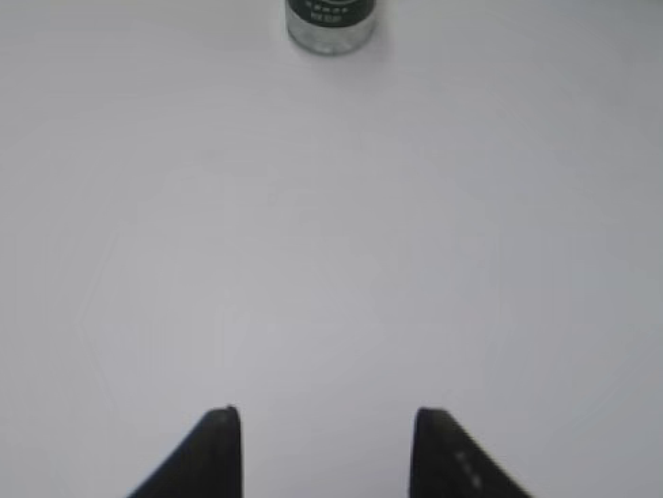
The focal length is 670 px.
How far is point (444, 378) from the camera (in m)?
0.34
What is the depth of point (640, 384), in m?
0.34
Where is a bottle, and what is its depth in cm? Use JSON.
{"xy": [330, 8], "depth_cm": 40.2}
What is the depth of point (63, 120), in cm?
40.2
